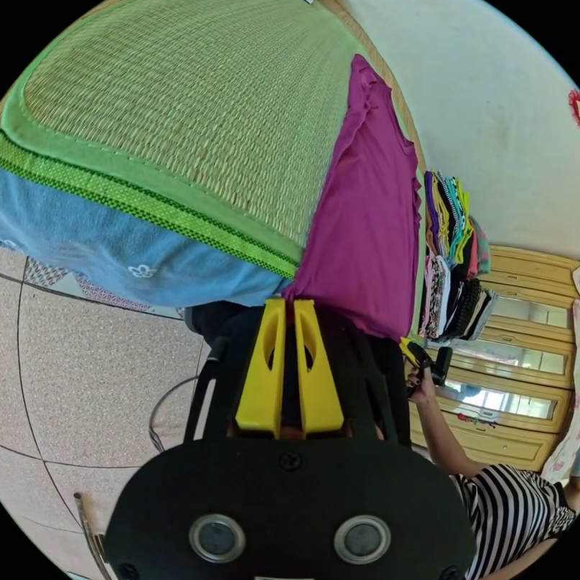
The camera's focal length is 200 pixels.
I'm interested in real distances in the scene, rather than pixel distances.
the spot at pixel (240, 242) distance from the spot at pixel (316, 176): 0.126 m
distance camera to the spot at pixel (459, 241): 0.841 m
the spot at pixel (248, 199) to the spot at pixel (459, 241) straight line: 1.181 m
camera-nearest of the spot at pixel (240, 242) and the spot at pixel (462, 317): the spot at pixel (240, 242)
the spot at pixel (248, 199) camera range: 0.140 m
